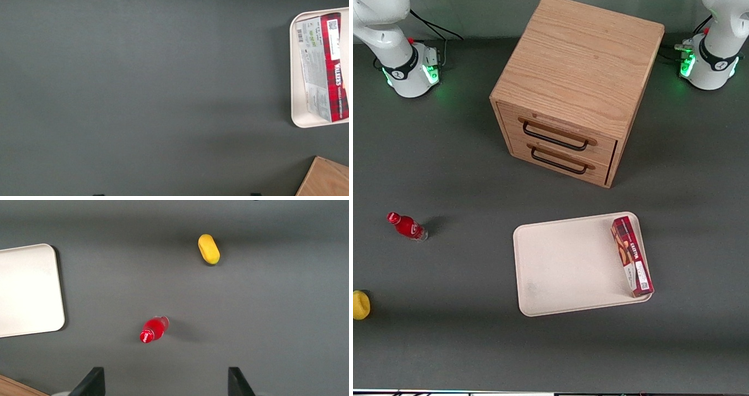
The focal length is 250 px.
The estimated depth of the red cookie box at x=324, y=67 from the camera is 47.6 centimetres.
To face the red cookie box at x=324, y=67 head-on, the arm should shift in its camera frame up.
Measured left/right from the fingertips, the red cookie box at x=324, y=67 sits 26.9 centimetres to the right.
